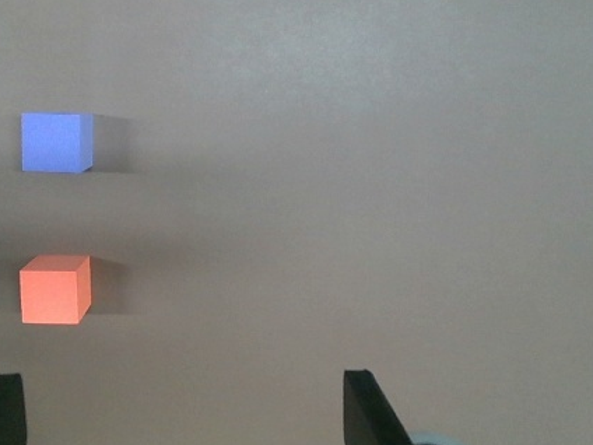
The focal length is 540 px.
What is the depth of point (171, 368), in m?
0.661
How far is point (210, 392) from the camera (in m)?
0.665
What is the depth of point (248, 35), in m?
0.590
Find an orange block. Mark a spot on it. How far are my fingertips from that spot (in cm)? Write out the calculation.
Where the fingertips would meet: at (184, 381), depth ≈ 16.4 cm
Orange block: at (56, 280), depth ≈ 57.8 cm
Ahead = object depth - fingertip depth = 57.8 - 16.4 = 41.4 cm
Right of the fingertips ≈ -16.4 cm
Down from the fingertips ≈ 4.3 cm
Straight-line distance = √(ahead² + right² + down²) = √(41.4² + (-16.4)² + 4.3²) = 44.7 cm
